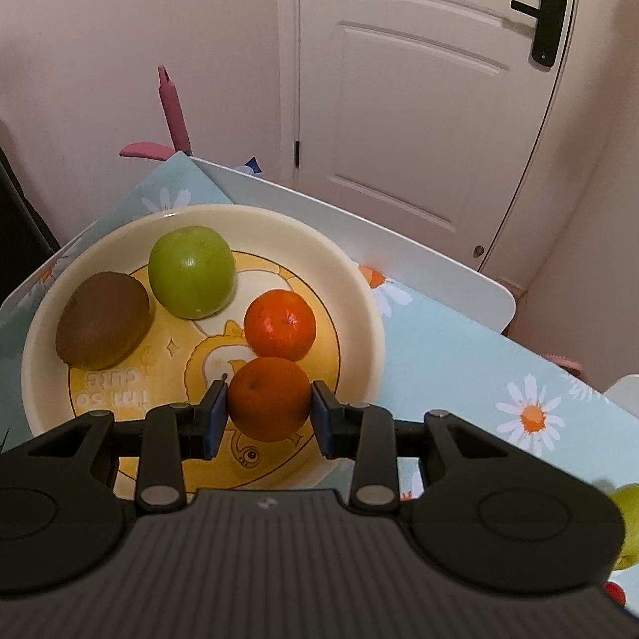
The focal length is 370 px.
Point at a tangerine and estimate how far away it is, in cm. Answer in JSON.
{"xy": [278, 320], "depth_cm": 18.6}
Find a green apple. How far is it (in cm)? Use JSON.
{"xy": [191, 262], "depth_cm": 19.7}
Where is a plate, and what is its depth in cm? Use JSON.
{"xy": [278, 251], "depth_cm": 24.2}
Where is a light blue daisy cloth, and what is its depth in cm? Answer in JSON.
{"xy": [445, 360], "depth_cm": 20.6}
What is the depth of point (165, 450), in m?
0.073
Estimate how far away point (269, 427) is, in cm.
12.4
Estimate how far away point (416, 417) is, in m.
0.187
